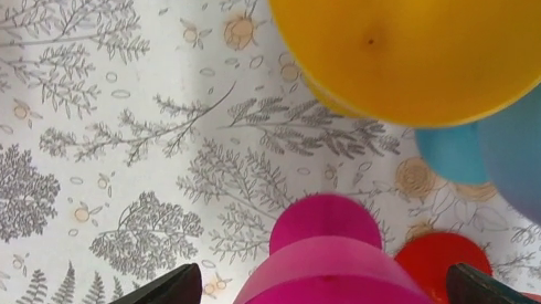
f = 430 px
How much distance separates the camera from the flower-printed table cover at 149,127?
Roughly 27.0 centimeters.
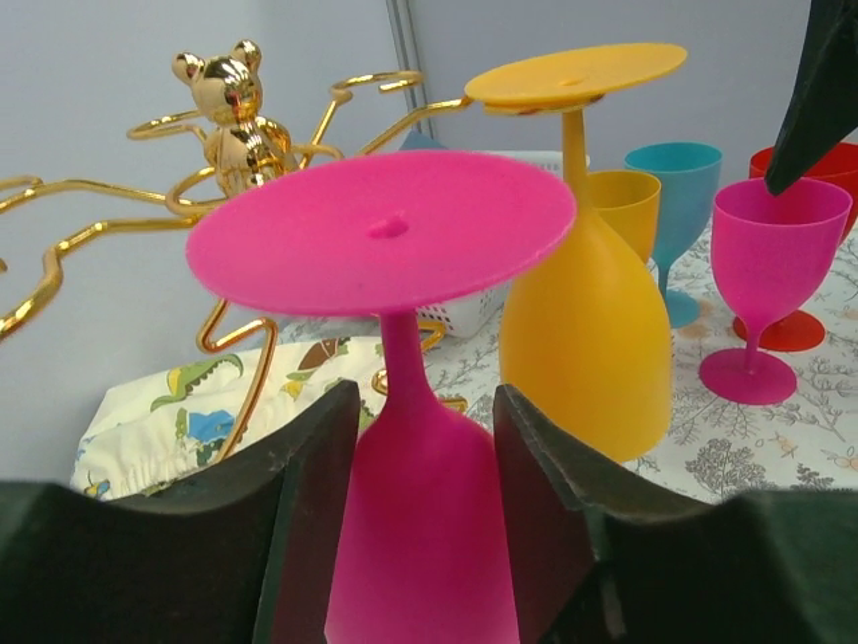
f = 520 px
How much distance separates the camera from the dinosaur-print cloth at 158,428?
Roughly 45.3 centimeters.
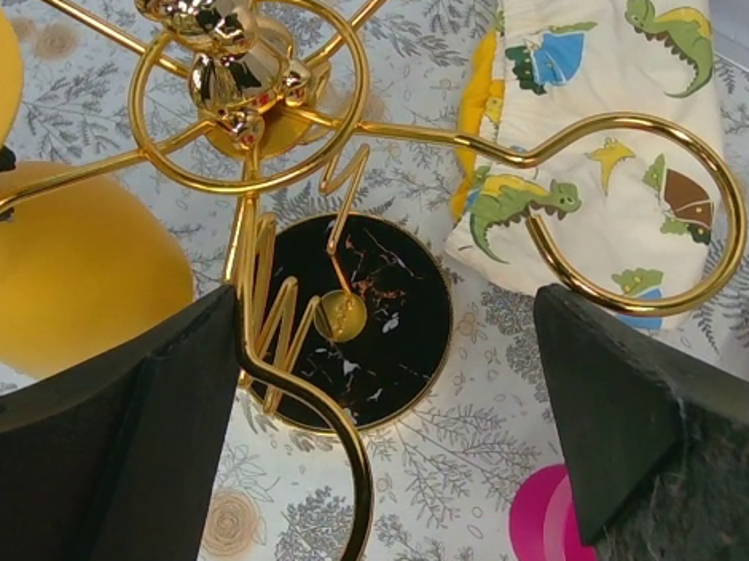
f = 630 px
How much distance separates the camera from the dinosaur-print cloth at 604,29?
Roughly 46.2 centimeters.
